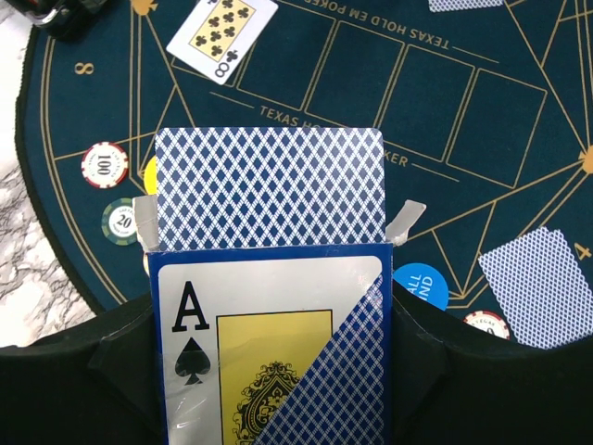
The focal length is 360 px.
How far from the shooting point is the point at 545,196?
0.30 meters

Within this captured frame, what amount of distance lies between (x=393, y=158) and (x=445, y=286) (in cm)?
11.2

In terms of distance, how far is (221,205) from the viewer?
0.319ft

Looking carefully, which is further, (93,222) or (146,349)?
(93,222)

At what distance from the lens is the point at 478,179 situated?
30.0 centimetres

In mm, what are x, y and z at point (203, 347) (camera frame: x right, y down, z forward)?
(-25, 32, 95)

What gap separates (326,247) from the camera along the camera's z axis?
0.10 m

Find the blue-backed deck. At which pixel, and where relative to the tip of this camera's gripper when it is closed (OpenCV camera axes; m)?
[270, 185], offset (-0.001, -0.030, -0.051)

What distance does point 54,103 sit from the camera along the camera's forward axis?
1.046ft

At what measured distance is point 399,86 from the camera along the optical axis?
12.14 inches

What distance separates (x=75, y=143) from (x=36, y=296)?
0.14 m

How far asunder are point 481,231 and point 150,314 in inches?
10.91

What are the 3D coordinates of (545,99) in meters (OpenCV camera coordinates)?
(0.207, -0.107, 0.303)

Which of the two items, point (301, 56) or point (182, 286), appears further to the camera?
point (301, 56)

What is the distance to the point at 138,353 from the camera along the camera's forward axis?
3.31 inches

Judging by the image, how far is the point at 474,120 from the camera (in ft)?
1.00

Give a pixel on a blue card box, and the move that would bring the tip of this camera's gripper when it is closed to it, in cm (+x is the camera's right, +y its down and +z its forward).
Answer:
(270, 352), offset (-0.1, 1.5, -5.2)

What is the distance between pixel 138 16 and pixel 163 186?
308 mm

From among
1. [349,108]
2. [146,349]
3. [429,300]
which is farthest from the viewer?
[349,108]
